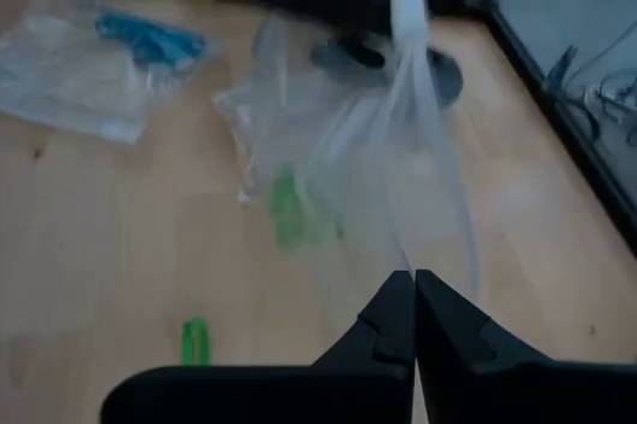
1. Shift needed to aim at the bag at pixel (77, 70), excluding any forward motion, in cm?
left by 25.1 cm and up by 5.7 cm
2. Would moving the gripper 20 cm in its pointing direction leave it still before the bag at pixel (77, 70)? Return a boolean.
true
